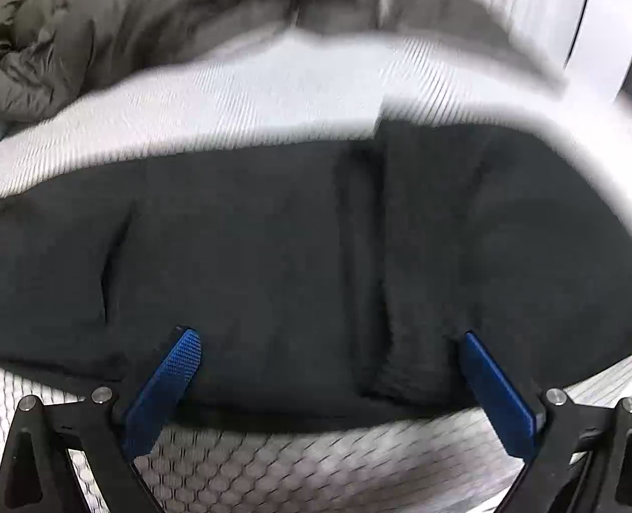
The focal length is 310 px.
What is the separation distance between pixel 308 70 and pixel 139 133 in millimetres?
286

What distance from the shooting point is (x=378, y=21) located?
0.594 m

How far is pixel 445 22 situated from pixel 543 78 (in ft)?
1.009

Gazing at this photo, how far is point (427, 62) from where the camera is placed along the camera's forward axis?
509 mm

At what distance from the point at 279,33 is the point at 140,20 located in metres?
0.322

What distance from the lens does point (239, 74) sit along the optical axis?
43.7cm

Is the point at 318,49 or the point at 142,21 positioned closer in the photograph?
the point at 142,21

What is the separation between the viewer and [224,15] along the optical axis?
458 mm

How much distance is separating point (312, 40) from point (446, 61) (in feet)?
0.992

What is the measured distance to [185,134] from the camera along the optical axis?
12.44 inches

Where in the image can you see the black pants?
[262, 266]

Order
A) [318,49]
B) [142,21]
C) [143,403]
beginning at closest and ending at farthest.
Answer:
[143,403] → [142,21] → [318,49]

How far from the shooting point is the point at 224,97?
0.379 metres

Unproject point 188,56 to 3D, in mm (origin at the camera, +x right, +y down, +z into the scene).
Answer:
(-245, -374, 458)

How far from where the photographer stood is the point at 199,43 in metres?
0.453

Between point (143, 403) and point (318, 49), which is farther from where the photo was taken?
point (318, 49)

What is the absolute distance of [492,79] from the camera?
493 millimetres

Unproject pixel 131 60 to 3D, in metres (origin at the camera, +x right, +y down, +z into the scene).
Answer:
(-0.346, -0.358, 0.407)
